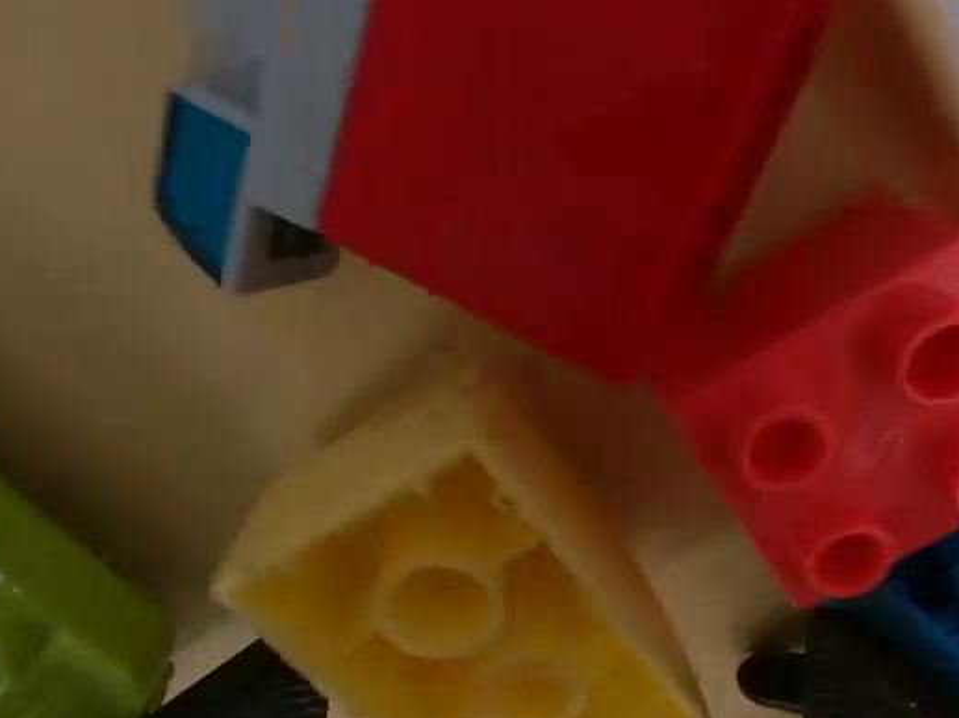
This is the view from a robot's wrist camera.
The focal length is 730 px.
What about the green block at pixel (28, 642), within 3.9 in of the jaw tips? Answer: yes
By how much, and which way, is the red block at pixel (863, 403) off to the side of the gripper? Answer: Looks like 1.2 in right.
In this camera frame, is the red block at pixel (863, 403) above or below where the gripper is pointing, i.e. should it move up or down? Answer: I'd say up.
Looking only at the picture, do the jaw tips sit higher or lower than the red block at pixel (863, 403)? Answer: The jaw tips are lower in the picture.
